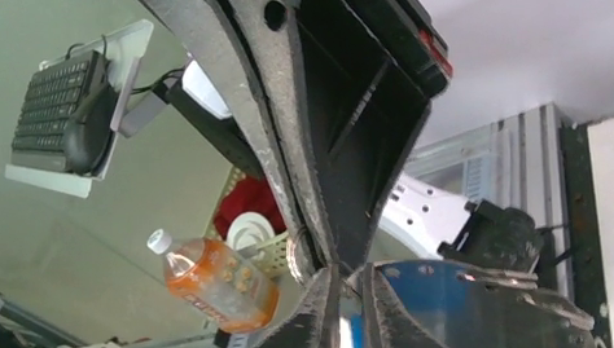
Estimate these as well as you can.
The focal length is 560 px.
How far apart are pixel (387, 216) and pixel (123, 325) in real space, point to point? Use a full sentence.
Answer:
Measured point to point, pixel (387, 216) and pixel (123, 325) are 1.729 m apart.
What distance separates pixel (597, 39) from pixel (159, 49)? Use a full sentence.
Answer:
Pixel (597, 39) and pixel (159, 49) sit about 0.551 m from each other.
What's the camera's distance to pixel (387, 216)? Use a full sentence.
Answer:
The distance between the lens and pixel (387, 216) is 0.493 m.
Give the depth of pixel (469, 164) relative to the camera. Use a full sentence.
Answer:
The z-distance from the camera to pixel (469, 164) is 0.758 m.
